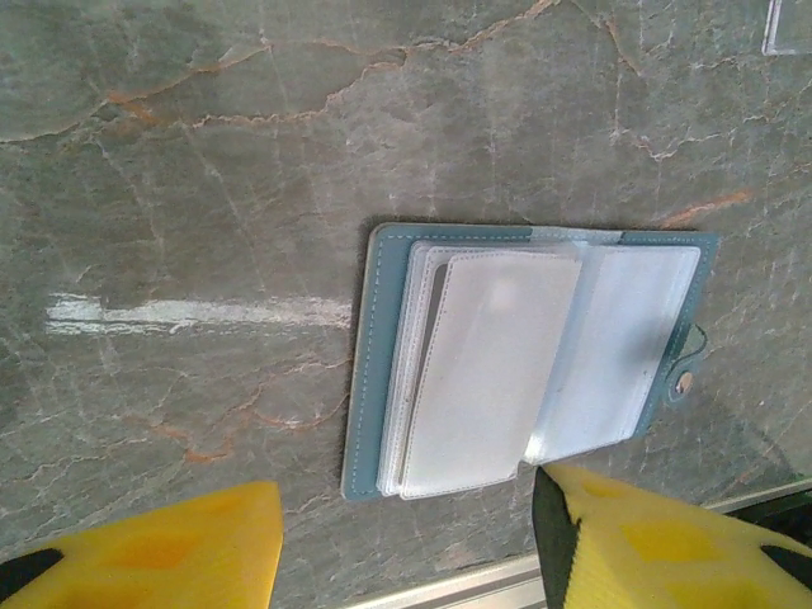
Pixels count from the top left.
Measured only along the gripper's pointing direction, how far away from the fingertips is the card holder near (533, 357)?
Answer: Approx. 8.3 cm.
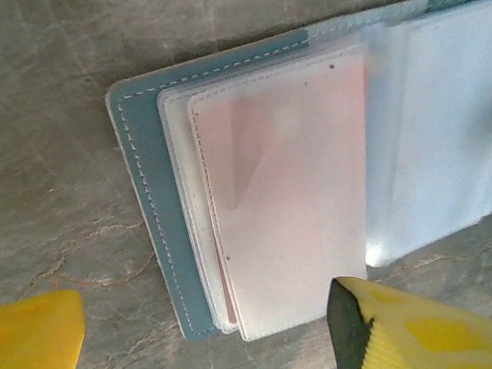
Measured only along the gripper's pointing direction, how far away from the fingertips is the card holder near (141, 184)?
Answer: Approx. 3.0 cm.
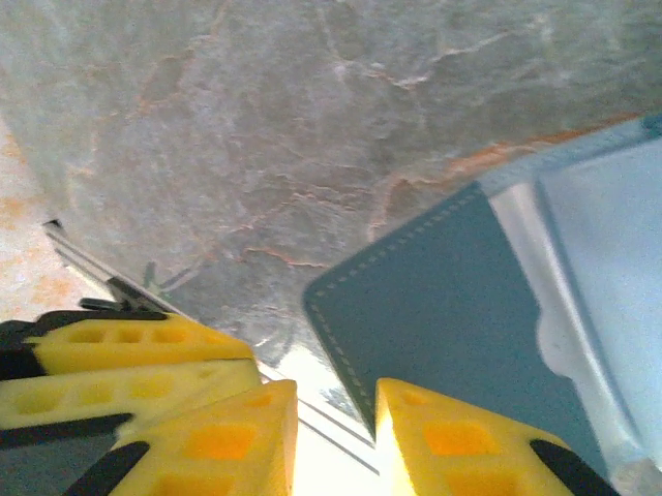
Measured only along the gripper's pointing direction, how far away from the fingertips is the teal cover near (445, 300)?
Answer: Approx. 2.1 cm.
